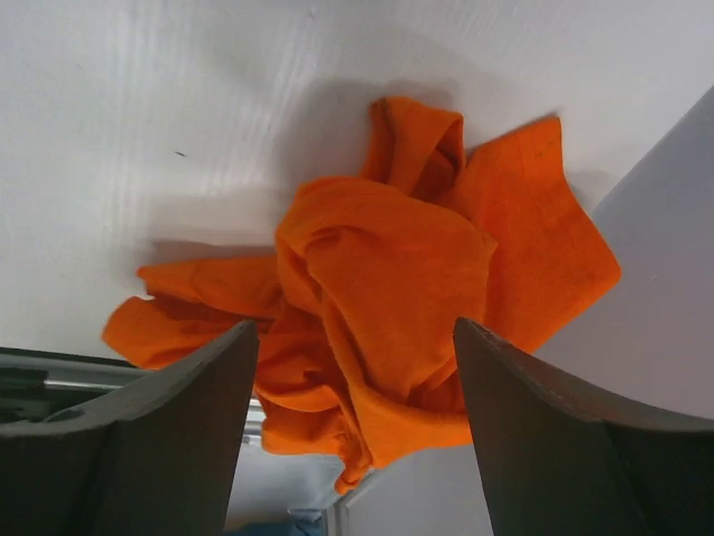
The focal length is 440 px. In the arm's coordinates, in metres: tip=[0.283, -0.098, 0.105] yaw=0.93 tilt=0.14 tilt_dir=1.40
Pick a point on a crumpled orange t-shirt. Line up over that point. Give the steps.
Crumpled orange t-shirt: at (385, 268)
Where the gripper would land: (346, 271)
Error right in the picture: about 0.015 m
Error up in the picture: about -0.004 m
Picture right, in the arm's axes = (cos(yaw), sin(yaw)) = (cos(0.93), sin(0.93)) = (0.598, 0.802)
Picture up, in the arm's axes = (-sin(yaw), cos(yaw)) = (-0.802, 0.598)
Move = error right * picture right + error up * picture up = 0.015 * (0.598, 0.802) + (-0.004) * (-0.802, 0.598) = (0.012, 0.010) m
Target = tip + move = (0.283, -0.098) + (0.012, 0.010) = (0.295, -0.088) m
Length of the move = sqrt(0.012^2 + 0.010^2) = 0.016 m
Lined up before moving (within 0.02 m)? 0.016 < 0.02, so yes
